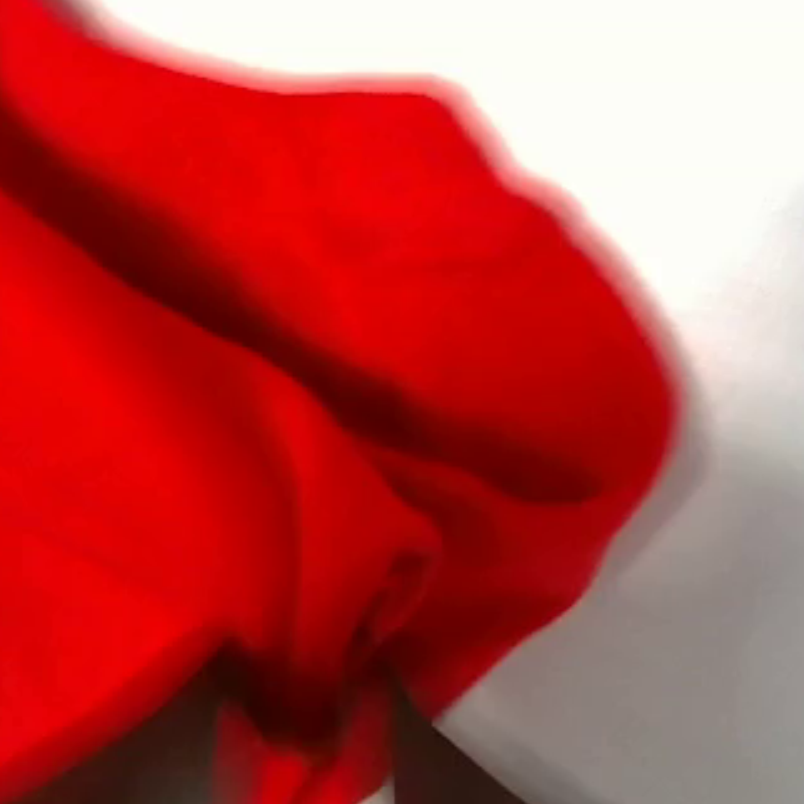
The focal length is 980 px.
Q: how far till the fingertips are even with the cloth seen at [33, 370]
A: roughly 5.2 cm
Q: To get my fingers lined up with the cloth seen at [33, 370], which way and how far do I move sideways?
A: 4.9 cm to the left
